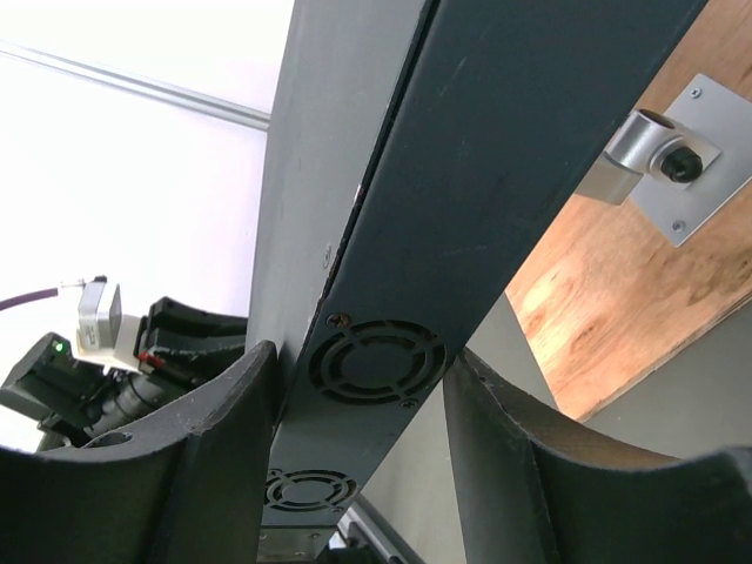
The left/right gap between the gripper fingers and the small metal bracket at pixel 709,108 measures 25cm to the right.
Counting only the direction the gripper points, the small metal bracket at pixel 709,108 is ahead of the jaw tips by 24cm.
